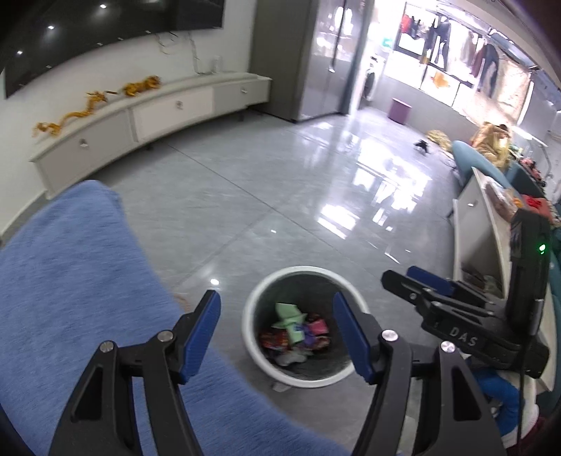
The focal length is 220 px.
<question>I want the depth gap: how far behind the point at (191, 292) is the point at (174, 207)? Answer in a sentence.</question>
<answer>Depth difference is 23.1 cm.</answer>
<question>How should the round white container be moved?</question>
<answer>Keep it upright and grip it by the rim so nothing inside spills out.</answer>
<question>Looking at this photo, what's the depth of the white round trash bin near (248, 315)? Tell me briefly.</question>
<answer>Somewhere near 37.2 cm.</answer>
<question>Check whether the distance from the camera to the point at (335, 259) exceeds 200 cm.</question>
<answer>no</answer>
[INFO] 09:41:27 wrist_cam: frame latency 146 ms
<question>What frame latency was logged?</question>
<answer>146 ms</answer>
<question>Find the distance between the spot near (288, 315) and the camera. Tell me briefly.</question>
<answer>Depth: 48.8 cm.</answer>
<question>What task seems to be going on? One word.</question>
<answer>Tidying</answer>
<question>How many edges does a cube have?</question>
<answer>12 edges</answer>
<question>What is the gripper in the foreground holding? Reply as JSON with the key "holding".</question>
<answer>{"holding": null}</answer>
